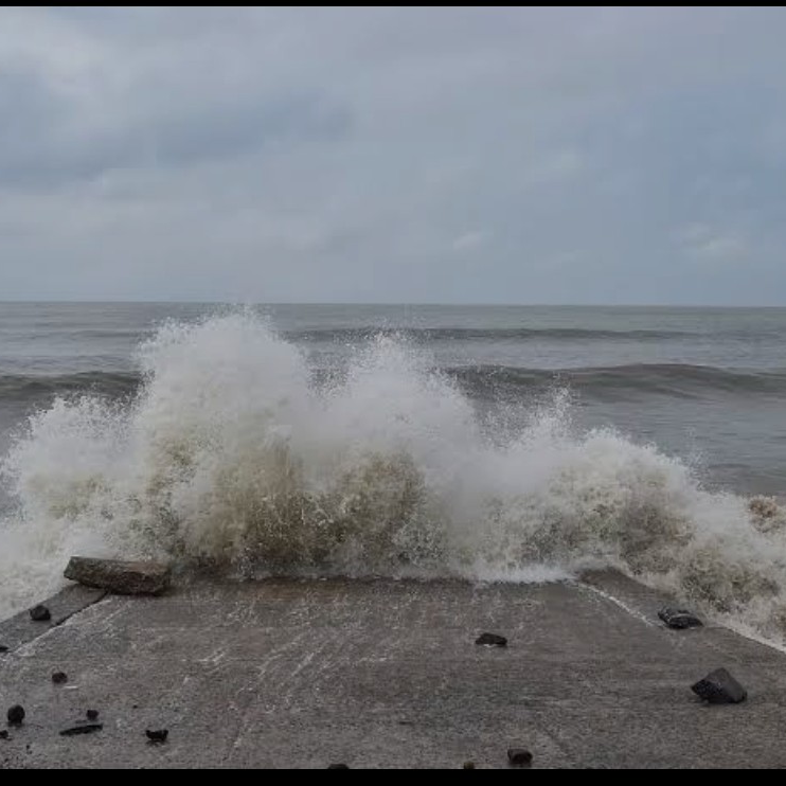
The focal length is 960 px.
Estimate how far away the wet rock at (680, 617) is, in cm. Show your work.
Edge pixels: (659, 619), (700, 619)
Real size ≈ 23.1 cm
Size in pixels = 700 - 659 = 41 px
Depth = focal length * real size / size in pixels = 960 * 23.1 / 41 = 540.9 cm
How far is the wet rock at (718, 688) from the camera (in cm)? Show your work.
Edge pixels: (690, 689), (746, 689)
Real size ≈ 23.5 cm
Size in pixels = 746 - 690 = 56 px
Depth = focal length * real size / size in pixels = 960 * 23.5 / 56 = 402.9 cm
